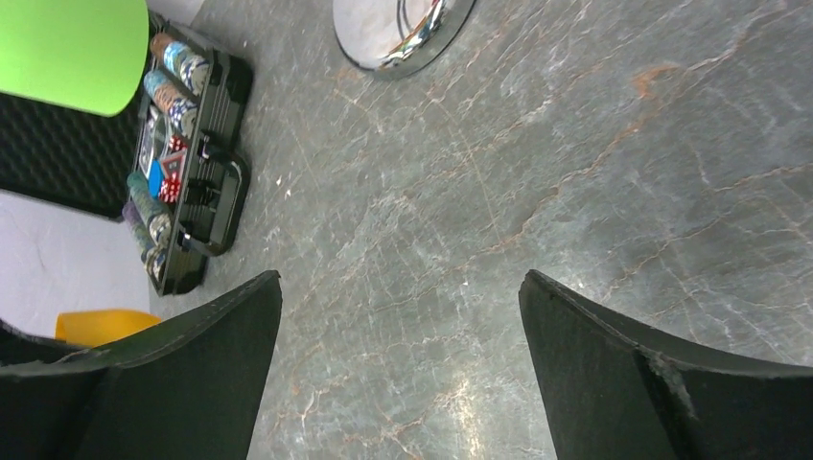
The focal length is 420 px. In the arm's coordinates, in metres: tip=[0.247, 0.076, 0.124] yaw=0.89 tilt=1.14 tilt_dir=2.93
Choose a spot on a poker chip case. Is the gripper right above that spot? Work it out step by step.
Poker chip case: at (207, 210)
Where the gripper would land: (547, 269)
Error right in the picture: about -0.430 m
Error up in the picture: about 0.064 m
Picture right, in the arm's axes = (cos(yaw), sin(yaw)) = (cos(0.89), sin(0.89)) = (0.629, 0.777)
Picture up, in the arm's axes = (-sin(yaw), cos(yaw)) = (-0.777, 0.629)
Move = error right * picture right + error up * picture up = -0.430 * (0.629, 0.777) + 0.064 * (-0.777, 0.629) = (-0.320, -0.294) m
Target = tip + move = (0.247, 0.076) + (-0.320, -0.294) = (-0.073, -0.218) m
Length of the move = sqrt((-0.320)^2 + (-0.294)^2) = 0.435 m
Lined up (within 0.02 m)? 0.435 >= 0.02, so no
